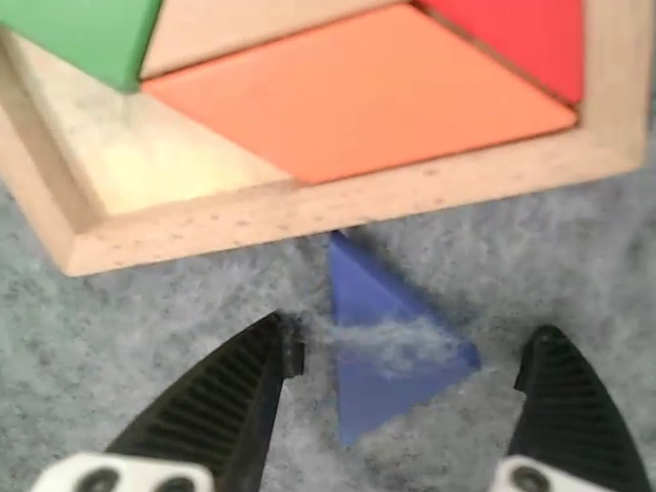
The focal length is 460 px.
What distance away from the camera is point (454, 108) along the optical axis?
7.9 cm

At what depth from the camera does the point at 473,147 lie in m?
0.08

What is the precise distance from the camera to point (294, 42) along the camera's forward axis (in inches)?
3.00

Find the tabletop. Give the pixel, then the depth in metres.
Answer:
(615, 257), 0.099 metres

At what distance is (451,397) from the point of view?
12.4 centimetres

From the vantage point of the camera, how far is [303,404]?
13.2 centimetres

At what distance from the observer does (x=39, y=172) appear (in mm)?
95

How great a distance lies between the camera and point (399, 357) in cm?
11.2

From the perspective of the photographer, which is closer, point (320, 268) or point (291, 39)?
point (291, 39)

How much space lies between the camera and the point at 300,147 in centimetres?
8.5

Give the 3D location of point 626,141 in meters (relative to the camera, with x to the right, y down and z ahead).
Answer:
(0.050, -0.018, 0.080)

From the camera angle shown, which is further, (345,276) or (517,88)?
(345,276)

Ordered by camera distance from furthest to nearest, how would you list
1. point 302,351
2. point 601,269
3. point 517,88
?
point 302,351
point 601,269
point 517,88

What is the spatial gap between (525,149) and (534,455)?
0.173ft

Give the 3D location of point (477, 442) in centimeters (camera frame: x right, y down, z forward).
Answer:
(3.9, 5.5, 13.1)

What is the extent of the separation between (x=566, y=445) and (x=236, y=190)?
0.260 feet

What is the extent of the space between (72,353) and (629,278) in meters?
0.14

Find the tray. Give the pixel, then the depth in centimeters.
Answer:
[309,205], 9.2 centimeters

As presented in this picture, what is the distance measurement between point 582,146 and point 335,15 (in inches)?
1.87

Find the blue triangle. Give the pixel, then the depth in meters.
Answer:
(384, 354), 0.113 meters
